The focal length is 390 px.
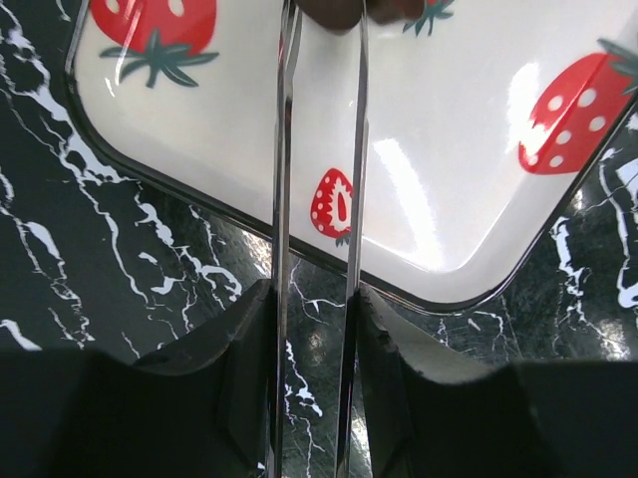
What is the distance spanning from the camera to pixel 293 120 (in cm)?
20.9

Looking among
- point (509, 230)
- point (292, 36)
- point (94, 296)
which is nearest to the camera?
point (292, 36)

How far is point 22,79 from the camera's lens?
20.8 cm

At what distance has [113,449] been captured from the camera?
0.04m

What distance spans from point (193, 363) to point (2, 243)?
24.0 centimetres

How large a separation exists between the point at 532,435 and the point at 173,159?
21.2 cm

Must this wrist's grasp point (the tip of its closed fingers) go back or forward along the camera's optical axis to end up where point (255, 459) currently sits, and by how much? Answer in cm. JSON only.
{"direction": "back", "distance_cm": 4.0}

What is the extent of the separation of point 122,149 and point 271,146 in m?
0.08

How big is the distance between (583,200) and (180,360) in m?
0.24

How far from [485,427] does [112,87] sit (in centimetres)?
22.8

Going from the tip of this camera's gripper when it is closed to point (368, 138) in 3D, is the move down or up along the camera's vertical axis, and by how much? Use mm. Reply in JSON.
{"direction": "up", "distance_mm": 76}

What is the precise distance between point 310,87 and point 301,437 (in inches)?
9.20

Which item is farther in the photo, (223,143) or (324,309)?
(324,309)

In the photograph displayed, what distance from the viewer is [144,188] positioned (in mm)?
226

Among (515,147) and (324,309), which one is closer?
(515,147)

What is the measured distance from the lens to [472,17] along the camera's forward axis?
0.636 ft

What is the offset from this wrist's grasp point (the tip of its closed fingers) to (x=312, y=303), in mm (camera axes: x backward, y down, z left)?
(-96, 19, 3)

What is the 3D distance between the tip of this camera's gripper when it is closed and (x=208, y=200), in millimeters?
96

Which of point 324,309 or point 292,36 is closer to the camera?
point 292,36

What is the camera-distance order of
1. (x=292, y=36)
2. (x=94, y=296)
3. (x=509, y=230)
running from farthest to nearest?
(x=94, y=296) > (x=509, y=230) > (x=292, y=36)

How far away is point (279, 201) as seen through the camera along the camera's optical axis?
218 millimetres

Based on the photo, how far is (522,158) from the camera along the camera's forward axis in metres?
0.21

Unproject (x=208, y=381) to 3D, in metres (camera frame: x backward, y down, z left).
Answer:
(-0.061, 0.022, 0.018)

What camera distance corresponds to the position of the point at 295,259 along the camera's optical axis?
0.776 feet

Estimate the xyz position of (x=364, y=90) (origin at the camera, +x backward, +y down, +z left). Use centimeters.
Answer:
(-20.4, -8.0, -2.3)

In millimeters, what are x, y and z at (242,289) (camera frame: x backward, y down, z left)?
(-243, 29, 49)

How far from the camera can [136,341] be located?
255 mm
